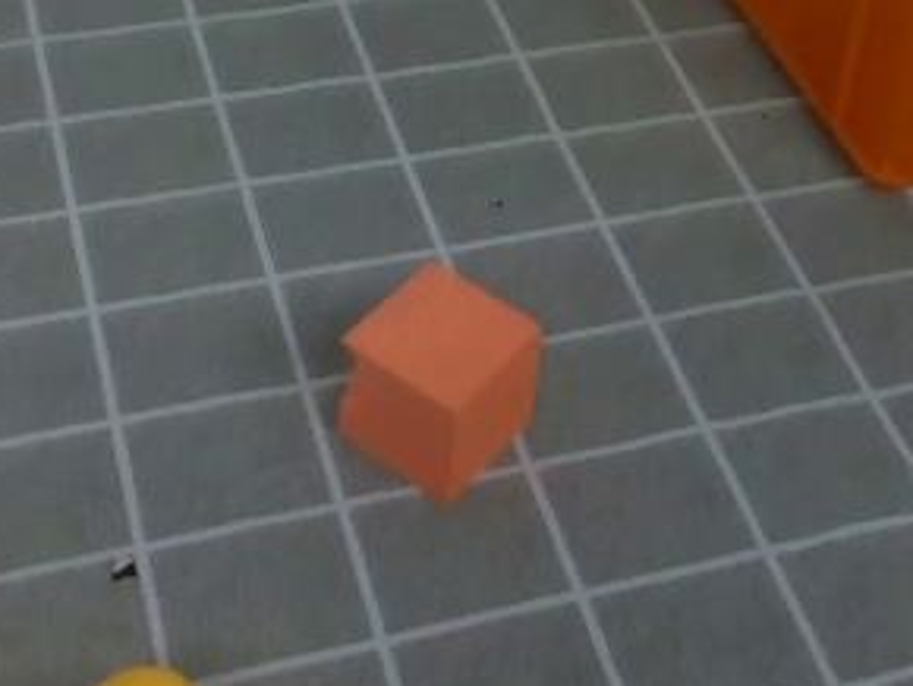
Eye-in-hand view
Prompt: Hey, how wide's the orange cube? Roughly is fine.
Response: 5 centimetres

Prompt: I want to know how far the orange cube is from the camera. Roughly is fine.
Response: 47 centimetres

